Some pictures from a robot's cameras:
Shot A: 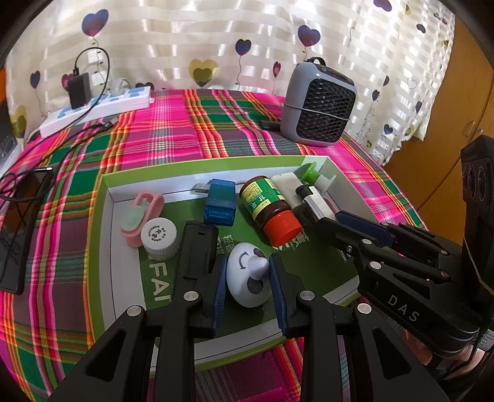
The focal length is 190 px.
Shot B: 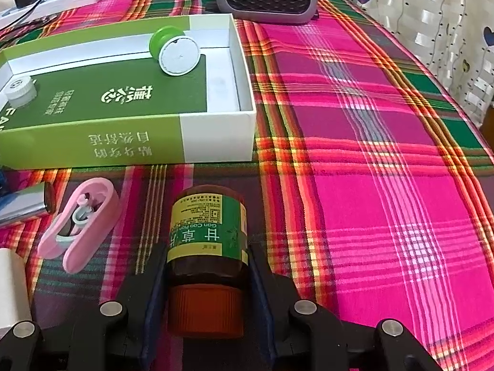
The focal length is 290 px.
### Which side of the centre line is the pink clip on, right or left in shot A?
left

